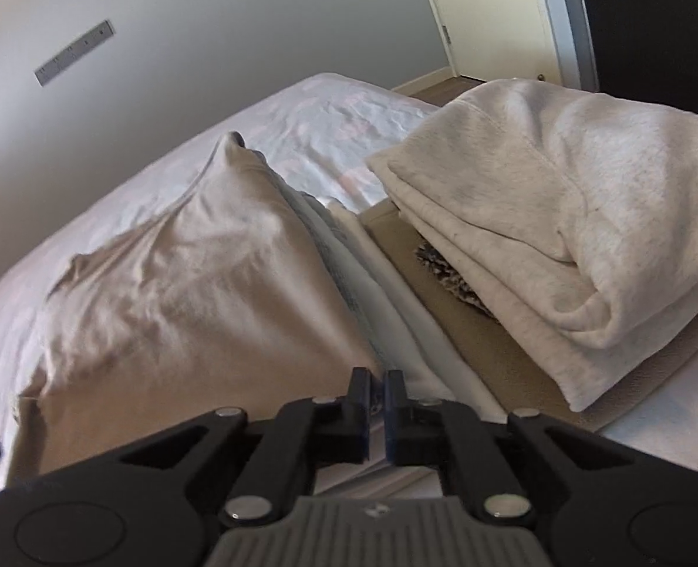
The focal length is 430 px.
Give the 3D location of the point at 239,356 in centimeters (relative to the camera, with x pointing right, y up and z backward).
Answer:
(-4.6, -3.0, -17.7)

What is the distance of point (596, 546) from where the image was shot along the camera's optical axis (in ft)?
0.14

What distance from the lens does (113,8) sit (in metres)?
1.50

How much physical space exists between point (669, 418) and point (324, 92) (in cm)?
103.3

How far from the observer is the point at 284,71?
1.91 meters

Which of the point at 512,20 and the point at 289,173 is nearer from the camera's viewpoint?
the point at 289,173

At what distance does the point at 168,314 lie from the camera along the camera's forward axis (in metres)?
0.20

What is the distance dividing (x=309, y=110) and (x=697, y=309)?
0.92m

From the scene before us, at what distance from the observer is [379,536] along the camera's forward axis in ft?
0.17

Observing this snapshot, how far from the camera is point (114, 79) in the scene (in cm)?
166.5

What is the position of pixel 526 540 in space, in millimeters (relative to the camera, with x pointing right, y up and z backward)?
(23, -34, -47)

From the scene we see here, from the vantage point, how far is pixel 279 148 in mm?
829

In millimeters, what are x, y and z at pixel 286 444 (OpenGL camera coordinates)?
(-12, -30, -77)

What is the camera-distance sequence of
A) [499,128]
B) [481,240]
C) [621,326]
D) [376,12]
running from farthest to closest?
[376,12] → [499,128] → [481,240] → [621,326]

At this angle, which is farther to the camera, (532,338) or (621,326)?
(532,338)

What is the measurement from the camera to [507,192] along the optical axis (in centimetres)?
26.1

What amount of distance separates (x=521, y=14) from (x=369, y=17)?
79.2cm

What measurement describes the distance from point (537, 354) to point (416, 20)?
2267 millimetres

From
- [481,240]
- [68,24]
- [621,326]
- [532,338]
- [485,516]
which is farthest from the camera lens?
[68,24]

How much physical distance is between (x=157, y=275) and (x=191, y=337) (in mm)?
49

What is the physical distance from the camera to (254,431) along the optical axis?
0.09 m

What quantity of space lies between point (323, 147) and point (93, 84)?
1614 millimetres

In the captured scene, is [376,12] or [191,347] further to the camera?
[376,12]
